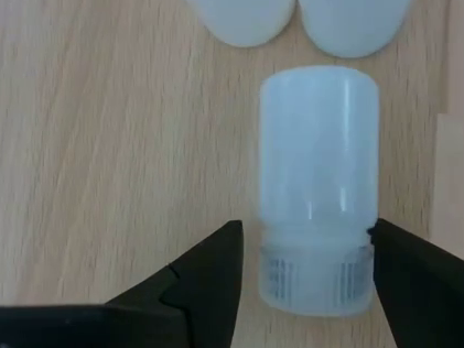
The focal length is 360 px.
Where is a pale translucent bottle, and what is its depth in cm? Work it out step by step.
Location: (317, 199)
Endpoints: (319, 66), (319, 315)
Size in the image = 315 − 66 = 249 px
True size ≈ 6.4 cm
Depth = focal length × true size / size in the image = 360 × 6.4 / 249 = 9.3 cm
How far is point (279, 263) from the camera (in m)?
0.09
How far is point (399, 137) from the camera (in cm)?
11.1
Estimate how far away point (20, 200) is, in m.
0.13
